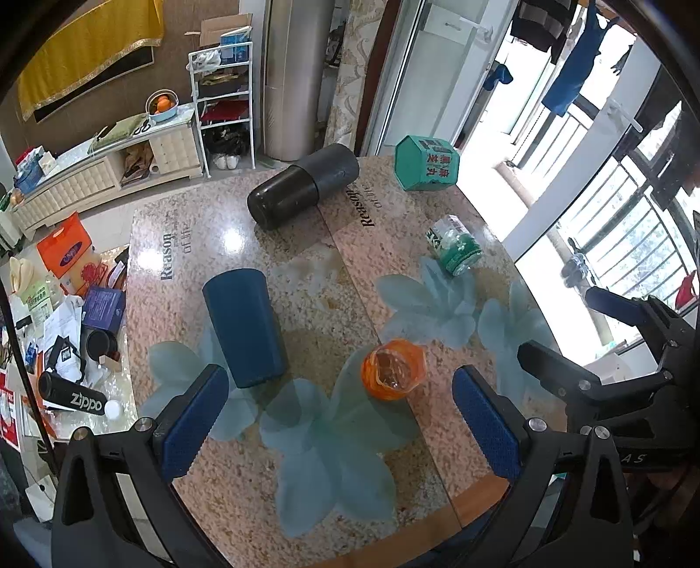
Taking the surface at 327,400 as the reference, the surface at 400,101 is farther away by 101.8 cm.
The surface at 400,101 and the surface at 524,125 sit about 138.7 cm from each other.
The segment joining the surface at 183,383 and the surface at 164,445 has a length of 25.3 cm.
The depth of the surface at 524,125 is 167.4 cm.
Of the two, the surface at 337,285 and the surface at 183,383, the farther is the surface at 337,285.
